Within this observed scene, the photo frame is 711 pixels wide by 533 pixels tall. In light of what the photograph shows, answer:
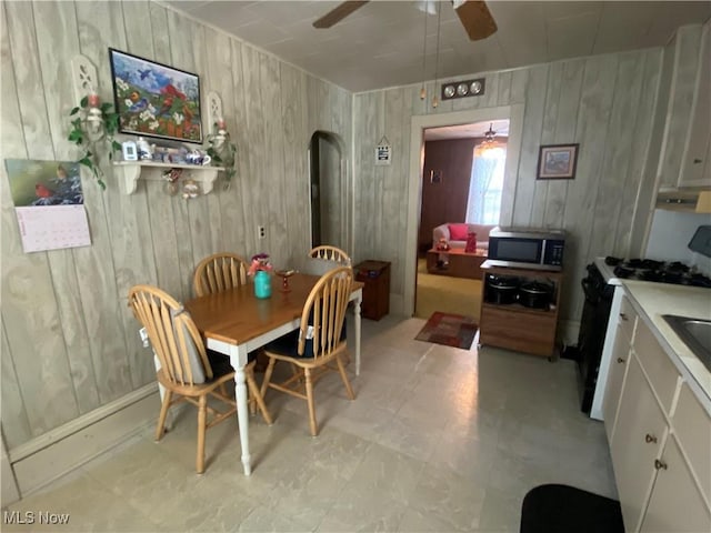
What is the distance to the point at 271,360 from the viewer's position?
222 cm

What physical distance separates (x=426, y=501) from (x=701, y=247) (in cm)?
220

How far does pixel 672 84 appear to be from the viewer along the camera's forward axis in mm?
2299

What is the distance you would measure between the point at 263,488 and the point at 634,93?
12.3ft

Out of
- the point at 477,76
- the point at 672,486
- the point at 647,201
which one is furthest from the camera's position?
the point at 477,76

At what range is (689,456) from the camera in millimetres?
940

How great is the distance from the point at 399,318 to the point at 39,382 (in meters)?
3.02

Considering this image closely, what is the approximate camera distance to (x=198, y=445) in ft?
5.88

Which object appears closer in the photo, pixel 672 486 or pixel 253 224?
pixel 672 486

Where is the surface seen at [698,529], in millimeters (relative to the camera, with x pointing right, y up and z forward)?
(850, -652, 843)

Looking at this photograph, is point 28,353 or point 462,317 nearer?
point 28,353

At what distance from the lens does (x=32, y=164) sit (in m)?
1.56

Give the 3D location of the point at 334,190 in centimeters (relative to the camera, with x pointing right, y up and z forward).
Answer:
(-24, 90, 403)

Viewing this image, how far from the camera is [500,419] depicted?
2.19 meters

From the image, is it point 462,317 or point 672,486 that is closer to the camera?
point 672,486

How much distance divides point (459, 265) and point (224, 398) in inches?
178

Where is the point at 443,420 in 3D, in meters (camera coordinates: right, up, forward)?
(0.57, -0.99, 2.18)

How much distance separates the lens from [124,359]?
2025 millimetres

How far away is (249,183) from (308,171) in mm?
731

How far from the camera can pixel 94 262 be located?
1838 mm

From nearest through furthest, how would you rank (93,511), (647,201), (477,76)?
(93,511), (647,201), (477,76)

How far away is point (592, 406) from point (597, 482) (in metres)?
0.56

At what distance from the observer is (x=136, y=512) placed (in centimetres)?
156
